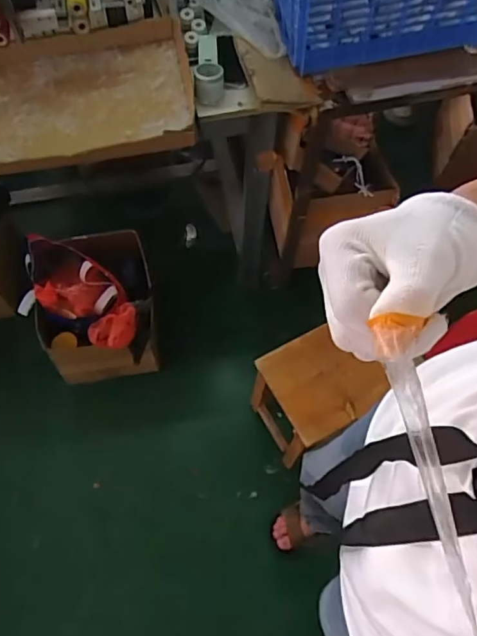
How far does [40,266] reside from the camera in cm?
125.7

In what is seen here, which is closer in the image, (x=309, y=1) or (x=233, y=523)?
(x=309, y=1)

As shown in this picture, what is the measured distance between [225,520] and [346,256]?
1125 mm

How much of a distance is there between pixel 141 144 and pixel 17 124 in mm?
242

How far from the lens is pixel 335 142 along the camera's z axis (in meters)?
1.18

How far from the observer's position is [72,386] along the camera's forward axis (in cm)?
130.2

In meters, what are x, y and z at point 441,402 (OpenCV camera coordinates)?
(0.157, 0.065, 0.424)

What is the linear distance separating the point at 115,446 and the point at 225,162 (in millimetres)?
877

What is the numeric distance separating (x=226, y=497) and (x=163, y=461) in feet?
0.59

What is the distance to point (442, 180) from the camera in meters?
1.51

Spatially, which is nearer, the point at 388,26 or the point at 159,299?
the point at 388,26

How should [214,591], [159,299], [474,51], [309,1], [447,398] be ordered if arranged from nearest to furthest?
1. [447,398]
2. [309,1]
3. [474,51]
4. [214,591]
5. [159,299]

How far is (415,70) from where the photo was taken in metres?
0.97

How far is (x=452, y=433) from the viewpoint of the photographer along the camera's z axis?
0.34 meters

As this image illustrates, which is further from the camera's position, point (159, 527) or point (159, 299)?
point (159, 299)

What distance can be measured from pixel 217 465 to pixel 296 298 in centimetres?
51.2

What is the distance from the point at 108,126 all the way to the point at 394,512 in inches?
30.62

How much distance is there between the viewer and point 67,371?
1.26 m

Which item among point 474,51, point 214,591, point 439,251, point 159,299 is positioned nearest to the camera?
point 439,251

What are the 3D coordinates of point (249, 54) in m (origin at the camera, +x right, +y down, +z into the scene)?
(0.018, -0.485, 0.920)

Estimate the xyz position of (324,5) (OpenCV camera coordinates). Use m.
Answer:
(0.142, -0.525, 0.846)

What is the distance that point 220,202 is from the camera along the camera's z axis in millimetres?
1570

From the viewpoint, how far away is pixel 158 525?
1.26 meters
